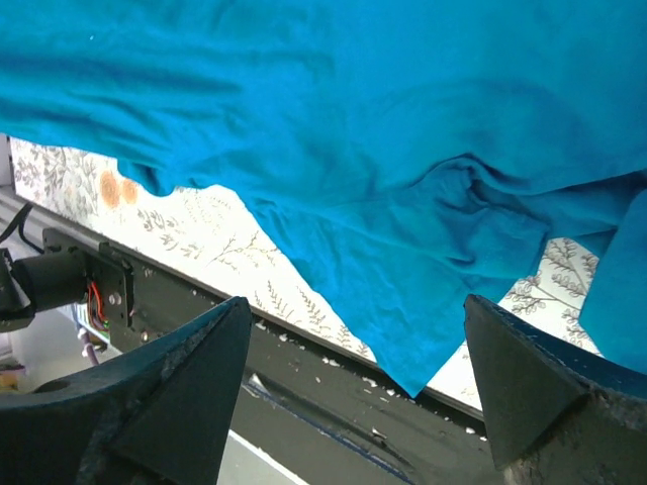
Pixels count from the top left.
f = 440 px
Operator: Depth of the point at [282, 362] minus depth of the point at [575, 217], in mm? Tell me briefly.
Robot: It's 172 mm farther away.
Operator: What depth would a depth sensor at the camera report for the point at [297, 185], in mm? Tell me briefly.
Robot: It's about 273 mm away.
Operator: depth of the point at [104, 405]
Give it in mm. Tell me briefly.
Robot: It's roughly 68 mm from the lens.
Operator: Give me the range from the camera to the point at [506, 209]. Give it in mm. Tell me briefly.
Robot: Approximately 206 mm.
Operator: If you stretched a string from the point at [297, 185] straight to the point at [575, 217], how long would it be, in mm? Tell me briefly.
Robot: About 157 mm apart.
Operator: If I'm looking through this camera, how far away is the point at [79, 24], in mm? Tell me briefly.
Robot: It's about 237 mm away.
